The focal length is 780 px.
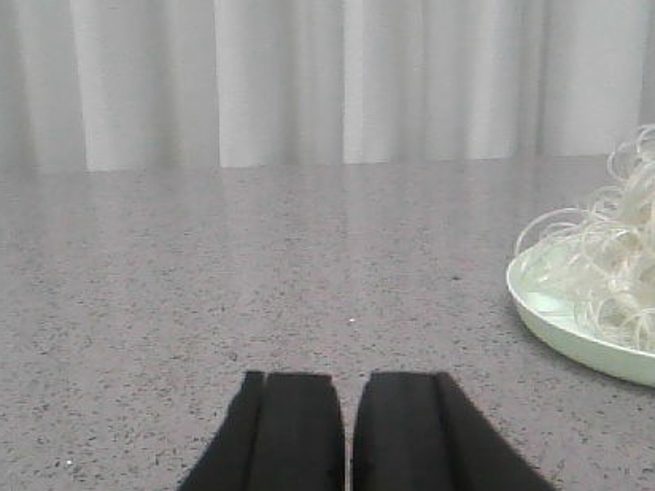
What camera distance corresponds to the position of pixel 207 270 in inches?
20.01

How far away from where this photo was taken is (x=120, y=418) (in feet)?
1.10

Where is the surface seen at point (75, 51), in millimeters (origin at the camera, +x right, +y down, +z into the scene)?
(-244, -188, 767)

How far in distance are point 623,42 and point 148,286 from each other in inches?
21.61

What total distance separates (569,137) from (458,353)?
50.3 cm

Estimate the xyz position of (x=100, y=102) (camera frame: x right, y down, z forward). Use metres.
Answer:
(-0.224, -0.142, 0.782)

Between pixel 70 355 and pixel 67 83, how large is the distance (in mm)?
463

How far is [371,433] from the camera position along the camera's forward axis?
0.10 meters

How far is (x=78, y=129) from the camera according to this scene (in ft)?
2.62

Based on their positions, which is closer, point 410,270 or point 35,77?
point 410,270

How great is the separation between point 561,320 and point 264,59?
490mm

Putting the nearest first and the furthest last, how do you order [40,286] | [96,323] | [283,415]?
[283,415], [96,323], [40,286]

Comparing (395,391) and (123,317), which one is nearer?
(395,391)

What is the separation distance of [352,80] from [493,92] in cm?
14.5

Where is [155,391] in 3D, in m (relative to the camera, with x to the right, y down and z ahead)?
(-0.078, 0.066, 0.356)

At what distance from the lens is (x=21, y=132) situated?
808 millimetres

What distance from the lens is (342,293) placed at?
1.509 feet

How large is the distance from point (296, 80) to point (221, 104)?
8.0 cm

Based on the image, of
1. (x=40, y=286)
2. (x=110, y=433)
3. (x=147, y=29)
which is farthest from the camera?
(x=147, y=29)

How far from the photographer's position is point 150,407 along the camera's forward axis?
0.34m

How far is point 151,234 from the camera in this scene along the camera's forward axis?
59.0cm

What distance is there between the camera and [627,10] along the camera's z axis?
2.508 feet

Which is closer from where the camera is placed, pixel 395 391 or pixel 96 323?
pixel 395 391
